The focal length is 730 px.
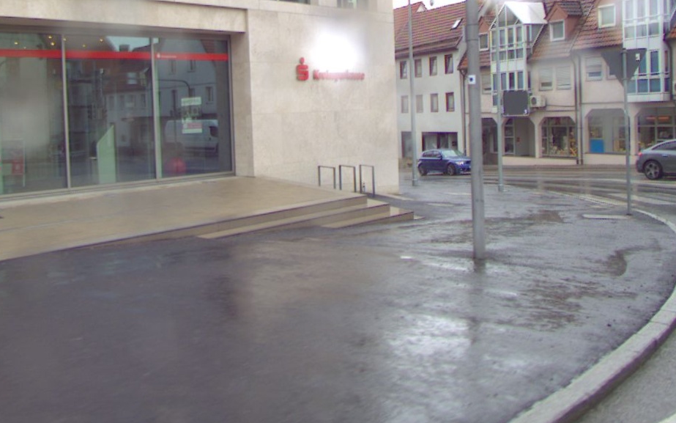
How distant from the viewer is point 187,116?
6011 centimetres

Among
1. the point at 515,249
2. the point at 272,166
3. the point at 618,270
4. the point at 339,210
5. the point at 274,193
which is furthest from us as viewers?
the point at 272,166

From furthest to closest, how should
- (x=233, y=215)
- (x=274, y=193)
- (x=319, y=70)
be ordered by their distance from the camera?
(x=319, y=70) → (x=274, y=193) → (x=233, y=215)

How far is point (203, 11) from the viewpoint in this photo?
16.3 m

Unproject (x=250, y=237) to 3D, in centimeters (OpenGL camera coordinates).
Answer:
(-125, -36, -1032)

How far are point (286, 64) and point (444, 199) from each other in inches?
198

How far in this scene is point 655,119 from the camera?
165 feet

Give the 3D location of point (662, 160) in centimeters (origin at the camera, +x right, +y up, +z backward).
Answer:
(1175, 194, -2950)

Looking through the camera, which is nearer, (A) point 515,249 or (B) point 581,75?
(A) point 515,249

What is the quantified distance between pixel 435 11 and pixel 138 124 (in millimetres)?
27754

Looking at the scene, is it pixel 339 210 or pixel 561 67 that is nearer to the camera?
pixel 339 210

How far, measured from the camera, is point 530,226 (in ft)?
40.2

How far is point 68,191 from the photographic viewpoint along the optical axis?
1469 cm

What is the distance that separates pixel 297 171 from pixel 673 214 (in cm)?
823

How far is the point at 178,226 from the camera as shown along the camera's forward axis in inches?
400

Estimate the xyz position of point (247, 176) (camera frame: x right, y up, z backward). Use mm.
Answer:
(-2195, 803, -17536)

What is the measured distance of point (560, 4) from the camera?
47.0 metres

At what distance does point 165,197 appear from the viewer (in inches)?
552

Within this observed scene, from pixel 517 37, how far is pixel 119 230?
4306 centimetres

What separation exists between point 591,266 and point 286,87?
438 inches

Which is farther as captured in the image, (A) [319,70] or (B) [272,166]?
(A) [319,70]

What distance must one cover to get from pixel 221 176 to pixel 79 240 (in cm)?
859

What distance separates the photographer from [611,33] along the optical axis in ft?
144
